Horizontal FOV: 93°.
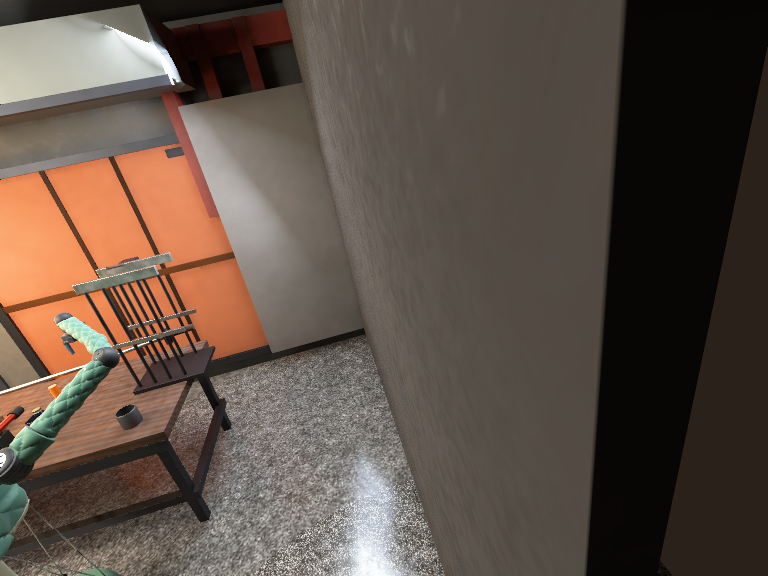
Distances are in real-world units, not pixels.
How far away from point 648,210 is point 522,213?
86 millimetres

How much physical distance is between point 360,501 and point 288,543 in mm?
487

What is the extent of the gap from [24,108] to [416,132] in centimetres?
301.1

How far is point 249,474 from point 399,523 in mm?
1238

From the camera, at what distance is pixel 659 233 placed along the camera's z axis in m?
0.199

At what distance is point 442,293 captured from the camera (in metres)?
0.540

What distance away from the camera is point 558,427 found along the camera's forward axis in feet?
0.984

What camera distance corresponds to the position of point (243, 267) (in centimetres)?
349.4

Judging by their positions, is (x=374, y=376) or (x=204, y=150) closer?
(x=204, y=150)

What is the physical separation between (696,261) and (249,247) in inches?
139.83

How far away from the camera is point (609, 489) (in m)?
0.280

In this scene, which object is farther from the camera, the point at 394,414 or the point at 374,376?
the point at 374,376

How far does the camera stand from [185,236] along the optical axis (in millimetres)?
3377

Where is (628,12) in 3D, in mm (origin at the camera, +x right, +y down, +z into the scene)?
(102, -115, 153)

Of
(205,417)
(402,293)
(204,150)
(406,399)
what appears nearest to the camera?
(402,293)

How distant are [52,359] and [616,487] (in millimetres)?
4738

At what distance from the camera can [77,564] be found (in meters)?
2.373

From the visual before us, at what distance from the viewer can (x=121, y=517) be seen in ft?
7.621

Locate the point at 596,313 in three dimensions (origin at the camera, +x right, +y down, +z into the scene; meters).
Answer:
(0.126, 0.015, 0.218)

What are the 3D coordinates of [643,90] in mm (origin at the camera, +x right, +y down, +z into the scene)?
(118, -90, 167)

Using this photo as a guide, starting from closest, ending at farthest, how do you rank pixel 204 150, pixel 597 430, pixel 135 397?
pixel 597 430
pixel 135 397
pixel 204 150

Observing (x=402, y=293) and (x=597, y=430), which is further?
(x=402, y=293)

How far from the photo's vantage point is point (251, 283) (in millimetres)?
3568
